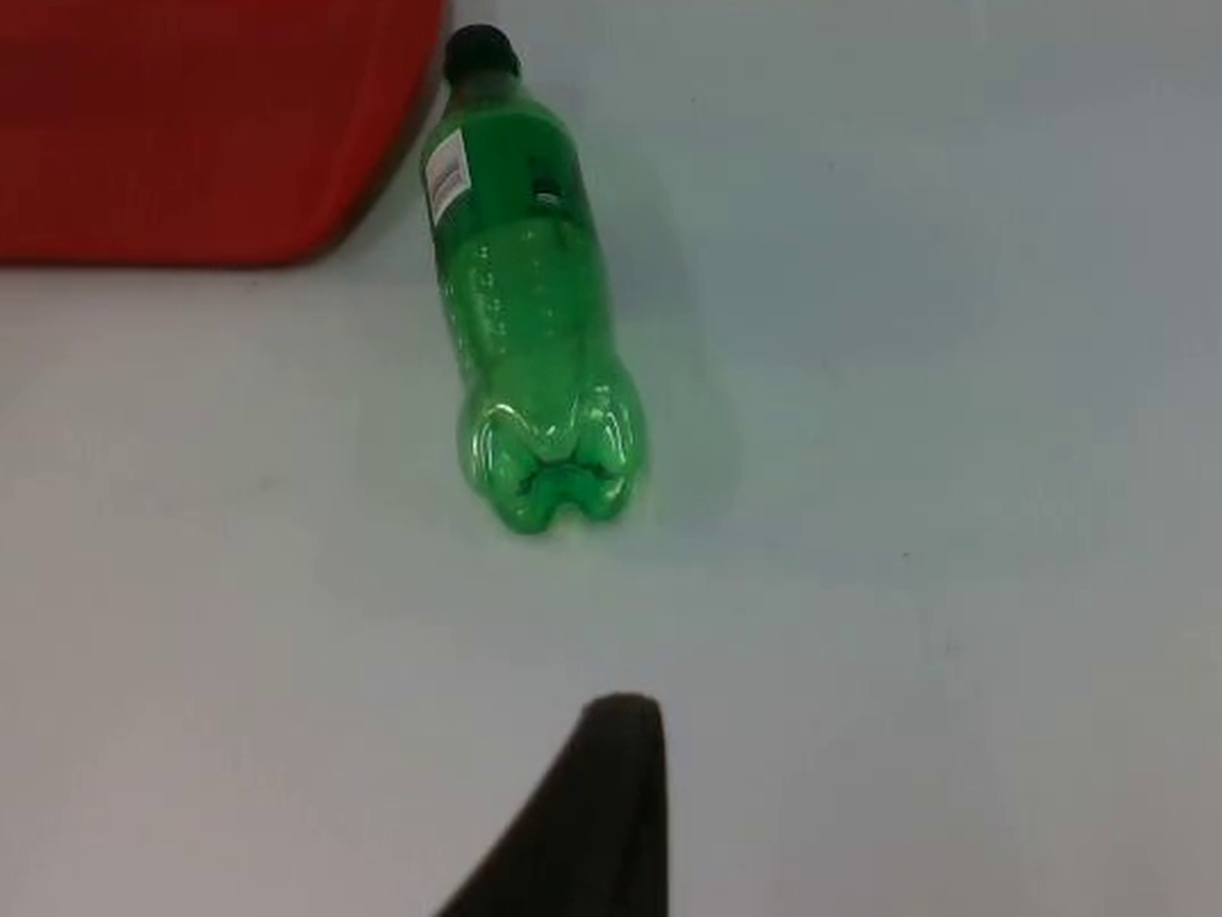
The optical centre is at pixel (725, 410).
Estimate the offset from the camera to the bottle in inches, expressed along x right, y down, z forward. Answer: -2.2, 0.3, 17.6
